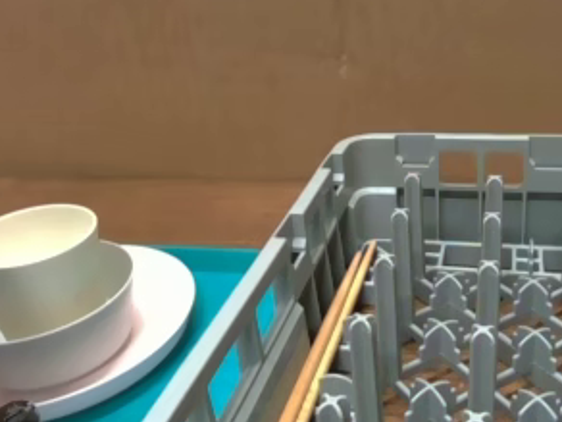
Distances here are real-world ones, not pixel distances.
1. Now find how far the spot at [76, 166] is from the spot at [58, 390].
Estimated: 0.409 meters.
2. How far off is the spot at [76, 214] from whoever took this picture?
About 0.406 meters.
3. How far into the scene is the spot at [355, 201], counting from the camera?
Roughly 0.465 meters from the viewpoint.
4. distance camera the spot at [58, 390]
It's about 0.381 meters away.
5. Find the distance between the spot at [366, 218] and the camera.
It's roughly 0.472 meters from the lens.
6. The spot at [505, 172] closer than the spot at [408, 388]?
Nope.
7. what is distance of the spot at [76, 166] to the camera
0.744 meters.
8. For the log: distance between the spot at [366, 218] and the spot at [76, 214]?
Best guess: 0.204 meters.
